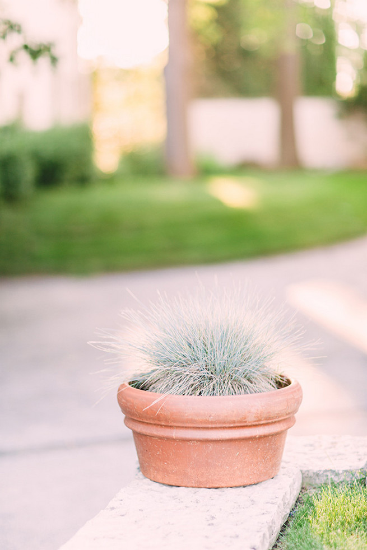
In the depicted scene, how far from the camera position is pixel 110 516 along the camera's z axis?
8.05ft

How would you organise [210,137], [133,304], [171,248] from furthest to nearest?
[210,137] → [171,248] → [133,304]

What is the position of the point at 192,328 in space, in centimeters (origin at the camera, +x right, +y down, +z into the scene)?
(4, 22, 283)

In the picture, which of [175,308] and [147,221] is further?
[147,221]

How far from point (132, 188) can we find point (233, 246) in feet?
13.4

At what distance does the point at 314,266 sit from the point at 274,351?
764 cm

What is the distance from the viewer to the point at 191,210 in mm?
13078

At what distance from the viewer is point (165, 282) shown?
9.46 meters

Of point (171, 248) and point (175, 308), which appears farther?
point (171, 248)

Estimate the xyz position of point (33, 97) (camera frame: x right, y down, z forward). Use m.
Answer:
(-3.55, -4.22, 16.50)

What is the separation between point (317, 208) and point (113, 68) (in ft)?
61.2

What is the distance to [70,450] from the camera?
3812mm

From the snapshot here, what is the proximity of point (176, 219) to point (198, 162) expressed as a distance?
8.46 metres

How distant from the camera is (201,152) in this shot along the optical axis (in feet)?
73.5

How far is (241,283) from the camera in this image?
8891 mm

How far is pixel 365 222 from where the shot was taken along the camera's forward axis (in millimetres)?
14297

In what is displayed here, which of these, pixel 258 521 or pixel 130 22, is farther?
pixel 130 22

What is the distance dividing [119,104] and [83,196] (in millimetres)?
20080

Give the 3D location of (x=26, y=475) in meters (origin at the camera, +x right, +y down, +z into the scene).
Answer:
(-0.79, 1.00, 3.47)

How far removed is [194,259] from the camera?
11047 millimetres

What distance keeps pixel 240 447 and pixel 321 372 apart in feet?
8.72

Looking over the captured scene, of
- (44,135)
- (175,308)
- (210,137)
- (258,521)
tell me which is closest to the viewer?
(258,521)

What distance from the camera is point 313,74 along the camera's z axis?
35125 millimetres
